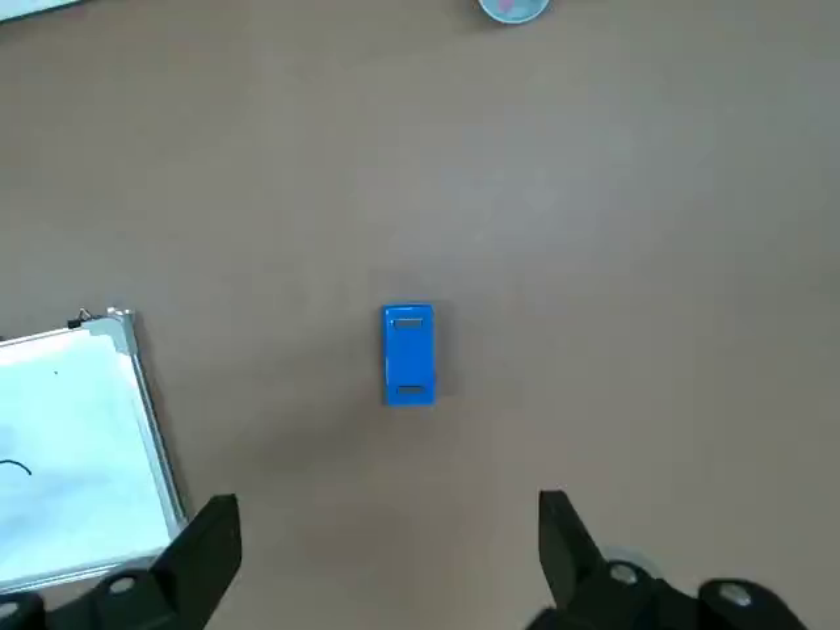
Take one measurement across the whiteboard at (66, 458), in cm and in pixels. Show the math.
Physical size ~ 28.8 cm
Edges: (34, 337), (97, 573)
Apparent size = sqrt((97 - 34)**2 + (573 - 337)**2) = 244 px
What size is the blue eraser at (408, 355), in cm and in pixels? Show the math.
Physical size ~ 10.9 cm
Edges: (407, 303), (409, 404)
Apparent size = sqrt((409 - 407)**2 + (404 - 303)**2) = 101 px
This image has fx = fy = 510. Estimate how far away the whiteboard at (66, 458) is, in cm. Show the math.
Depth = focal length * physical size / apparent size = 510 * 28.8 / 244 = 60.2 cm
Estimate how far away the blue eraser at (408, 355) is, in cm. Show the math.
Depth = focal length * physical size / apparent size = 510 * 10.9 / 101 = 55.0 cm
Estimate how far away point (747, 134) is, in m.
0.542
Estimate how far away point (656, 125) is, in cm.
54.3
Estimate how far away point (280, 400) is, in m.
0.583
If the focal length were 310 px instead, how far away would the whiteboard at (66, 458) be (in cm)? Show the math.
Depth = focal length * physical size / apparent size = 310 * 28.8 / 244 = 36.6 cm
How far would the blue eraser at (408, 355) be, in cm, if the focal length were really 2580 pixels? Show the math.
Depth = focal length * physical size / apparent size = 2580 * 10.9 / 101 = 278.4 cm
